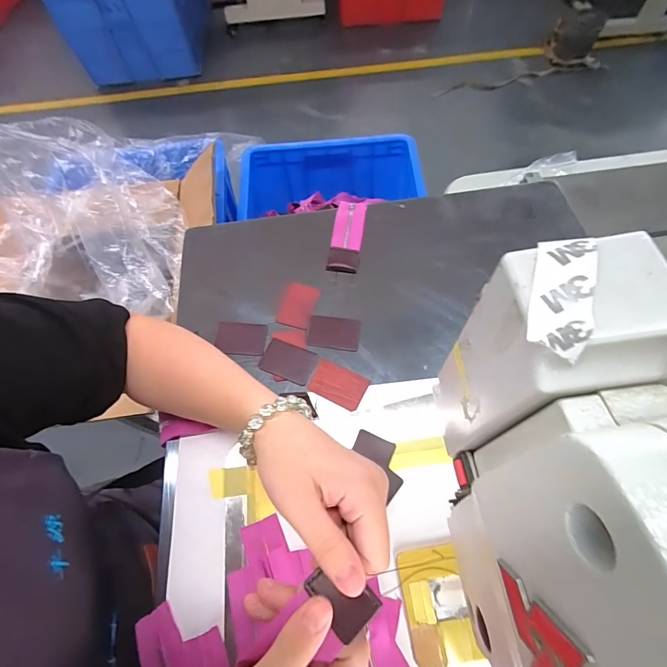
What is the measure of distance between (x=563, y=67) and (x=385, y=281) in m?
2.576

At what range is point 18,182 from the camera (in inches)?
23.86

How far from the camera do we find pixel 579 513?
94 mm

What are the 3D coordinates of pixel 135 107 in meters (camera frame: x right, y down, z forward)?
(-1.058, -1.207, 2.006)

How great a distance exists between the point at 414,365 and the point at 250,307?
184 millimetres

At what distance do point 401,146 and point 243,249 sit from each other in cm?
54.8

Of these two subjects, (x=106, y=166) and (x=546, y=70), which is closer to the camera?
(x=106, y=166)

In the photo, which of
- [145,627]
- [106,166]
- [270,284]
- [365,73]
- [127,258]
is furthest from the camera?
[365,73]

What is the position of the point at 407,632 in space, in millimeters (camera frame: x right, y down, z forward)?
(53, 215, 270)

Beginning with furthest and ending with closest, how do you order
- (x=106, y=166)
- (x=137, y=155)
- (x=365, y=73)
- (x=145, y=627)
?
1. (x=365, y=73)
2. (x=137, y=155)
3. (x=106, y=166)
4. (x=145, y=627)

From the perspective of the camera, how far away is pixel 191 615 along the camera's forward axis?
0.283 metres

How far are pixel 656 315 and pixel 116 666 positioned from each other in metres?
0.448

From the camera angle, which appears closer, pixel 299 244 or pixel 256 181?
pixel 299 244

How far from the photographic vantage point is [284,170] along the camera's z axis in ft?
2.821

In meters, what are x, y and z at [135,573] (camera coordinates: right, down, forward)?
(-0.194, 0.235, 0.368)

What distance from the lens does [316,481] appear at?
8.39 inches

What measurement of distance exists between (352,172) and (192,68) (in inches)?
68.34

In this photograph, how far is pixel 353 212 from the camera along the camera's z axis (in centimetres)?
45.5

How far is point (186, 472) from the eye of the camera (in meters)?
0.330

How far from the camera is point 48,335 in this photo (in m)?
0.256

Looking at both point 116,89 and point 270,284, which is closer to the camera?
point 270,284

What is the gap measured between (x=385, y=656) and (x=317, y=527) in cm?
14.3

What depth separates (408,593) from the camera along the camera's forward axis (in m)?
0.275
